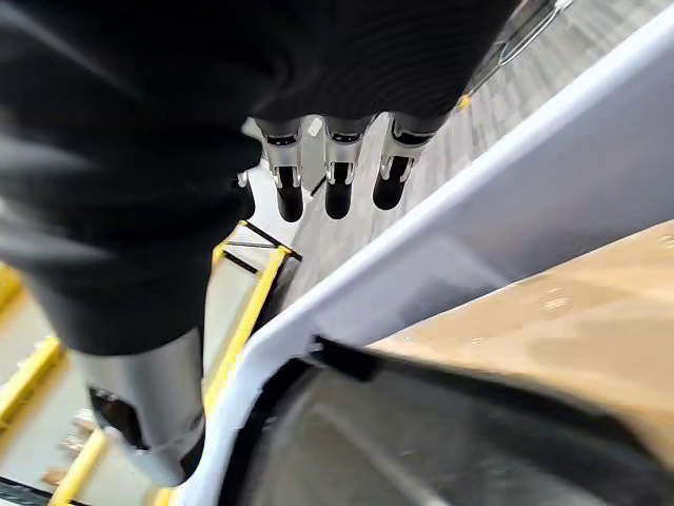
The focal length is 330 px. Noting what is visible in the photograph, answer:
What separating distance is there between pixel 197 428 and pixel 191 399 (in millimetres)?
13

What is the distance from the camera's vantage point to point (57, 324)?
0.062 m

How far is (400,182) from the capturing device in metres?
0.137

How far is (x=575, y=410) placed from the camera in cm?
10.1

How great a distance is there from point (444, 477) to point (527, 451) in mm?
29

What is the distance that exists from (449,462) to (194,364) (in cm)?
9.7

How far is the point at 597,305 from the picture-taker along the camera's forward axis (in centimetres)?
12.2

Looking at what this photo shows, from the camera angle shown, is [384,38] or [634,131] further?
[634,131]

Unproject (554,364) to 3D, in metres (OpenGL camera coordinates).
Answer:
(0.083, -0.034, -0.118)

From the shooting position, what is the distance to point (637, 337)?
107 mm

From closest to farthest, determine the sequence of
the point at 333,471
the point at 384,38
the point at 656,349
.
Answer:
1. the point at 384,38
2. the point at 656,349
3. the point at 333,471

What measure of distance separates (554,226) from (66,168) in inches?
6.63

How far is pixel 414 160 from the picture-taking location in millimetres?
134

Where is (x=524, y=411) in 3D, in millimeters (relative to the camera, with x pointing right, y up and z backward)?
(67, -47, -110)

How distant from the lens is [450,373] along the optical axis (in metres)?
0.137

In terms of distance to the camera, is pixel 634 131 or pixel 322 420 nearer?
pixel 634 131

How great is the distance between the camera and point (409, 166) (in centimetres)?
13.8

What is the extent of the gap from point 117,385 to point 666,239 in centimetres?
17.7

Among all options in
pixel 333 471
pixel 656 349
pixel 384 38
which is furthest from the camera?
pixel 333 471

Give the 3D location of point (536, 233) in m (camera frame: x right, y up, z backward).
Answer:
(0.096, 0.016, -0.149)

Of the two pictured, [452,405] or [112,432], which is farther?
[452,405]

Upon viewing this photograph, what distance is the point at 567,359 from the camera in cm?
11.6
